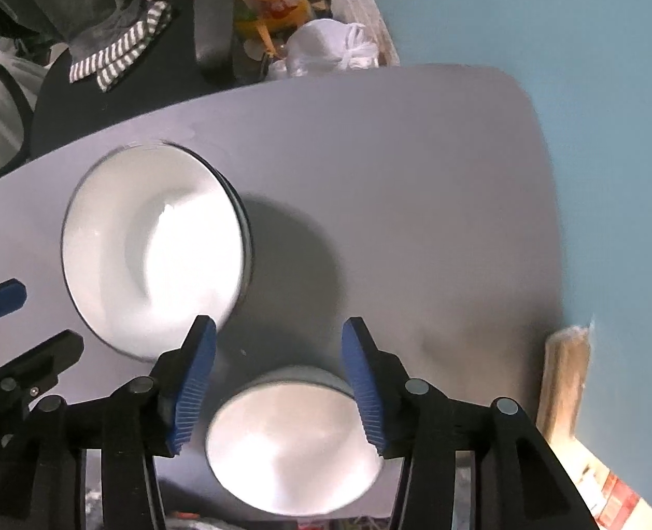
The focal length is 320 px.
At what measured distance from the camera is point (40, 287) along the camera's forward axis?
211mm

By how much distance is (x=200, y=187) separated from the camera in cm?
17.7

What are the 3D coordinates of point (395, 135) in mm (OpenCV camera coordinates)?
(51, -91, 209)

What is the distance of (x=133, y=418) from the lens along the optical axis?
0.06 metres

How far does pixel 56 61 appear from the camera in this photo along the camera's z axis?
390 mm

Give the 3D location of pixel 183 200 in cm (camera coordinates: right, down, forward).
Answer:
(-9.1, -4.1, 18.6)

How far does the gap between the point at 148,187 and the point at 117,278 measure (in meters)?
0.06

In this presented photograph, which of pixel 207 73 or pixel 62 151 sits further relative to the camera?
pixel 207 73

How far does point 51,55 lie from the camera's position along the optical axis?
2.513 ft

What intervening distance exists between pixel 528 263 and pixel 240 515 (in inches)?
13.12

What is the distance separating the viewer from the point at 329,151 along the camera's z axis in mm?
209

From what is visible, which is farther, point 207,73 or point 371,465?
point 207,73

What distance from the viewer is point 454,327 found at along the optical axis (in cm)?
21.7

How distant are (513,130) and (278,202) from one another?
0.20 meters

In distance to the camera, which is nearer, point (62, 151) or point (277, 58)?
point (62, 151)

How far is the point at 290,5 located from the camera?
539 millimetres

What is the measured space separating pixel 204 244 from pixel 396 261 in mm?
128
